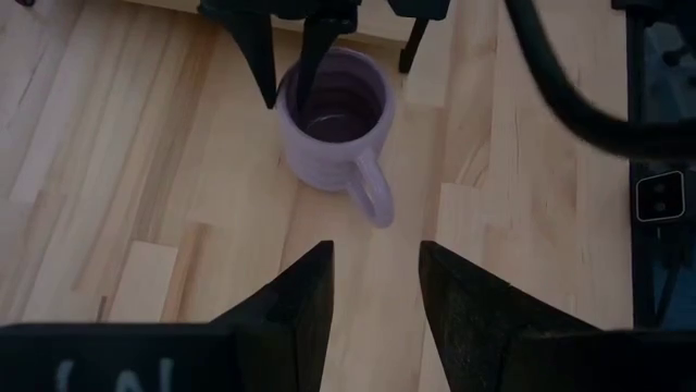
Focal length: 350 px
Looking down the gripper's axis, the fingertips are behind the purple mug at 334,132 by 22.2 cm.
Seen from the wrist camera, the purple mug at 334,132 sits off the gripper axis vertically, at 0.4 cm up.
